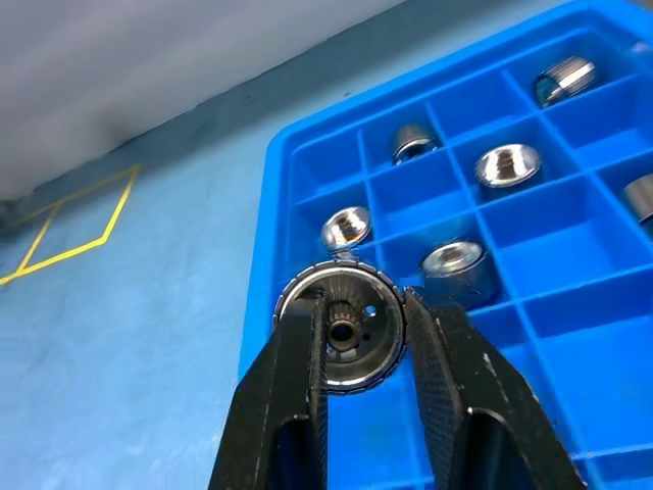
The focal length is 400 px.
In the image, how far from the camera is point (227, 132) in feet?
1.65

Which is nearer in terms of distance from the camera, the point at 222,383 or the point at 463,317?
the point at 463,317

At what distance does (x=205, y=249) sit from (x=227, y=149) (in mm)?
162

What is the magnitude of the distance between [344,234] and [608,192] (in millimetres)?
133

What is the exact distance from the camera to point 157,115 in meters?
0.62

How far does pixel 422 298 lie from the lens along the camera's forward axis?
0.09 meters

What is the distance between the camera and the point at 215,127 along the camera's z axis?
20.93 inches

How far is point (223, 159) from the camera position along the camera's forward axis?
0.46 metres

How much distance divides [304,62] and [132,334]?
408 millimetres

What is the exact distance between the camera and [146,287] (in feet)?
1.20

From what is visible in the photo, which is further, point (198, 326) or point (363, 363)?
point (198, 326)

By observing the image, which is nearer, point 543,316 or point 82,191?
point 543,316

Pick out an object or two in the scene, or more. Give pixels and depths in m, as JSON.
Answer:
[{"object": "ringed roller", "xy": [342, 329], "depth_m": 0.101}]

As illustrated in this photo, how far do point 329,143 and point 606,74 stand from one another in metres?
0.18

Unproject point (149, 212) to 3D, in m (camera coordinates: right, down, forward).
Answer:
(-0.202, -0.045, 0.458)

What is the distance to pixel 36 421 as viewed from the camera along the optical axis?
0.31 m

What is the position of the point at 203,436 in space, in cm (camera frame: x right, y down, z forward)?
(-7.2, 10.9, 23.5)

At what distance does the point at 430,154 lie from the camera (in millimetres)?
241
